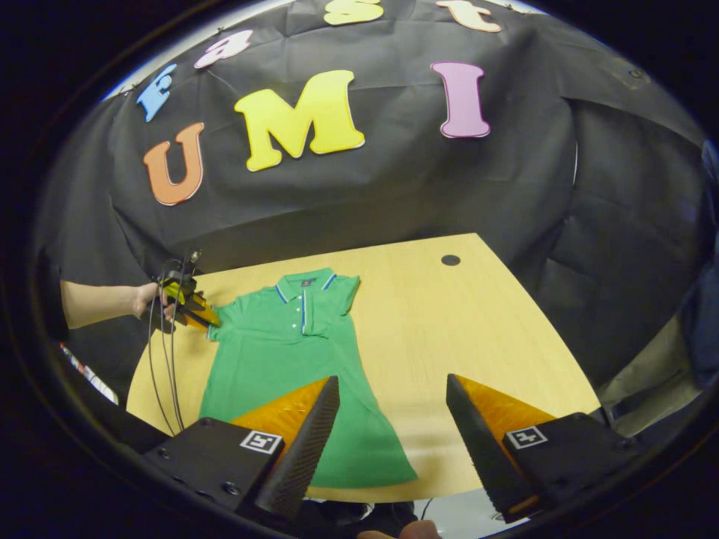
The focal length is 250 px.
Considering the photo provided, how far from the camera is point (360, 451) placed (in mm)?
255

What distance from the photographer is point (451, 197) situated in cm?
65.7

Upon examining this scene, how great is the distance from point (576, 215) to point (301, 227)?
0.925 m

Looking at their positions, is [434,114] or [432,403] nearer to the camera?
[432,403]

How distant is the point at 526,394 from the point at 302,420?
0.376m

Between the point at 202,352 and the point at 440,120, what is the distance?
915 mm

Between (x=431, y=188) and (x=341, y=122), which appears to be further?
(x=431, y=188)

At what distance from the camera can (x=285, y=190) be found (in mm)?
644

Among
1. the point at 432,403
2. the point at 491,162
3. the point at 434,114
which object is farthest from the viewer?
the point at 491,162

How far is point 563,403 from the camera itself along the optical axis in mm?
219

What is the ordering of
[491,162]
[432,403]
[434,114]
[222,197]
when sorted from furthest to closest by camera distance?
[222,197], [491,162], [434,114], [432,403]

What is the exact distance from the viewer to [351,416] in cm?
31.4

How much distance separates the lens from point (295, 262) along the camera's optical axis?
774 millimetres

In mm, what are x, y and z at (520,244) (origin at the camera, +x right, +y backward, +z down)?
(578, -724, -109)

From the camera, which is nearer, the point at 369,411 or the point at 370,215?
the point at 369,411

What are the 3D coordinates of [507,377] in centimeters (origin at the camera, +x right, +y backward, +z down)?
(24.4, -30.8, 20.7)

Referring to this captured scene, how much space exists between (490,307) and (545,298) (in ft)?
1.979

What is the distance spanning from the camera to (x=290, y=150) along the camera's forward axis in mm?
572

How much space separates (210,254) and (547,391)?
104.6 cm

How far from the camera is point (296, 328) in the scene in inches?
20.01

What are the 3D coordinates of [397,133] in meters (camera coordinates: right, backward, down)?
(0.090, -0.540, -0.412)

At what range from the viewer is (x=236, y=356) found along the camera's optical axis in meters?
0.448

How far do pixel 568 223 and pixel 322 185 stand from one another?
83.5 cm
